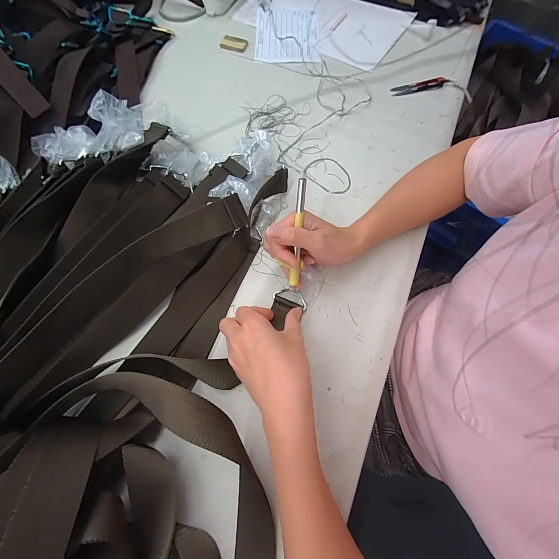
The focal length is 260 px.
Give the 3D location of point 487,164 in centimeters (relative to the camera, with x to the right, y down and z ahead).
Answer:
(25.0, -13.8, 31.4)

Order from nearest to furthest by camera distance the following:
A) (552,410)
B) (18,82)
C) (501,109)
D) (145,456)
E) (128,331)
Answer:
(552,410) < (145,456) < (128,331) < (18,82) < (501,109)

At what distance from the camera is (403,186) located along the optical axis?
0.36 metres

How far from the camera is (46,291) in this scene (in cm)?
30.8

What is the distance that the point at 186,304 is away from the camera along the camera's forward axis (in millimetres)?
345

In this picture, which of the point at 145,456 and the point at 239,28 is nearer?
the point at 145,456

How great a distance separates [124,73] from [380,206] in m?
0.54

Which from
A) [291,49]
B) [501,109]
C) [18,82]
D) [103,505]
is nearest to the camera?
[103,505]

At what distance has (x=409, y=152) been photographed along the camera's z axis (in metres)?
0.46

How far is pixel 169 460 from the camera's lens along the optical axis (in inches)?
10.85

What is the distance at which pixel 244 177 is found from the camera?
0.41 meters

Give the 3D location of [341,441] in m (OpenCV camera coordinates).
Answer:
(0.069, 0.180, 0.291)

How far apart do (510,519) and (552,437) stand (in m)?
0.07

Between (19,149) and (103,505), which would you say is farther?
(19,149)

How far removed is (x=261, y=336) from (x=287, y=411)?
7.2cm

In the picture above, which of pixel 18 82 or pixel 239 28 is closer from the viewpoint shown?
pixel 18 82

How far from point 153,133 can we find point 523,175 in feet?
1.56

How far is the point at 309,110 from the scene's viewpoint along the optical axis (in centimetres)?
49.6

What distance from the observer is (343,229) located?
33.0cm

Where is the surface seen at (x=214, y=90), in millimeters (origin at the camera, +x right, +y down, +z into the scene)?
(-127, -371, 512)

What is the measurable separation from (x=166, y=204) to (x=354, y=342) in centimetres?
33.1

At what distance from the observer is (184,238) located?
32.7 cm

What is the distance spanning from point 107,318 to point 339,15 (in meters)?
0.84
